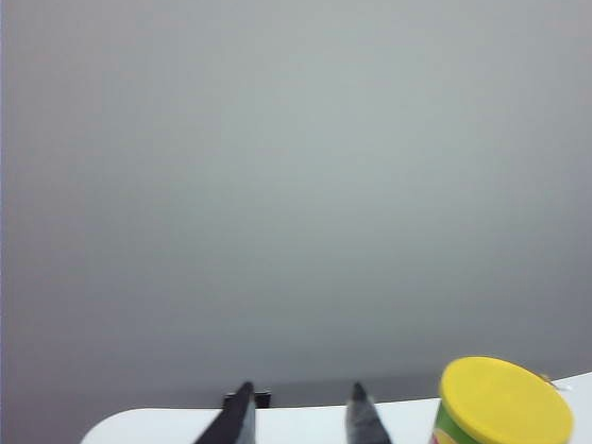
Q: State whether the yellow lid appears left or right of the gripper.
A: Right for the yellow lid.
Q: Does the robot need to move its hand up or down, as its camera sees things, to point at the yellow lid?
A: I'd say down.
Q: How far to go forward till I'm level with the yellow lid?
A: 10.6 centimetres or so.
